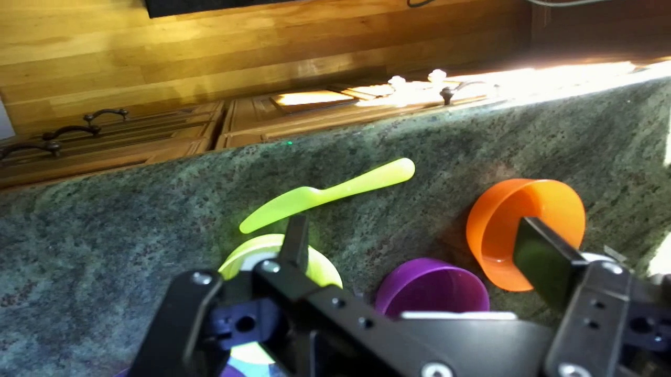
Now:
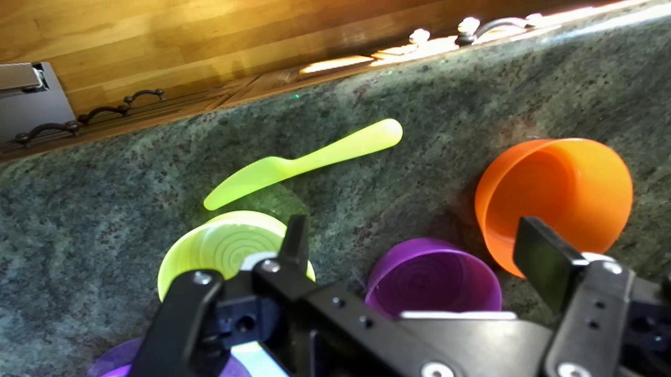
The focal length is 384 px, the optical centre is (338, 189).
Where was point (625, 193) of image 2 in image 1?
[578, 221]
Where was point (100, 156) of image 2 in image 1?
[146, 182]
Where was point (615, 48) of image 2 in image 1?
[570, 112]
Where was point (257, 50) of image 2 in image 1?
[222, 75]
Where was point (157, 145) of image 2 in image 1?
[203, 174]
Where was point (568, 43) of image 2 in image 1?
[538, 106]
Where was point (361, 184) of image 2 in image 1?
[376, 212]
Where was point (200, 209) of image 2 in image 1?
[235, 232]
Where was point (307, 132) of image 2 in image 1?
[336, 166]
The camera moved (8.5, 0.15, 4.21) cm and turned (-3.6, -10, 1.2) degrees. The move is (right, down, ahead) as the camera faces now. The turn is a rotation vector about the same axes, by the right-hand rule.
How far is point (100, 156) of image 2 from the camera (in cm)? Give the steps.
In image 1: (146, 182)
Lens distortion: small
With the camera's turn undone = (146, 182) rotated by (3.6, 10, -1.2) degrees = (223, 162)
Parallax in x = 223 - 100 = 123 px
Pixels from centre = 223 - 338 = -115 px
Depth = (focal length × move right - pixels from centre × move ahead) / parallax = (384 × 8.5 - (-115) × 4.21) / 123 = (3264 - (-484.15)) / 123 = 3748.15 / 123 = 30.5 cm
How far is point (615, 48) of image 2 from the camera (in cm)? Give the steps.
In image 1: (570, 112)
Lens distortion: small
With the camera's turn undone = (570, 112) rotated by (3.6, 10, -1.2) degrees = (676, 68)
Parallax in x = 676 - 615 = 61 px
Pixels from centre = 676 - 338 = 338 px
Depth = (focal length × move right - pixels from centre × move ahead) / parallax = (384 × 8.5 - 338 × 4.21) / 61 = (3264 - 1422.98) / 61 = 1841.02 / 61 = 30.2 cm
